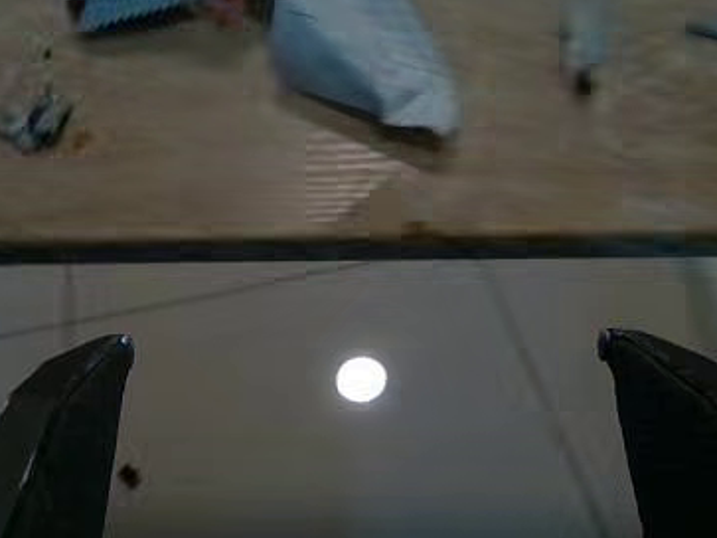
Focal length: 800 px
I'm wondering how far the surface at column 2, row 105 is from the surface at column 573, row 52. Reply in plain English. Roughly 17 cm in a straight line.
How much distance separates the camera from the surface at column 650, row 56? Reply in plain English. I'd estimate 23 cm.
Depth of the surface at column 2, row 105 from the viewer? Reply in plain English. 22 cm or so.
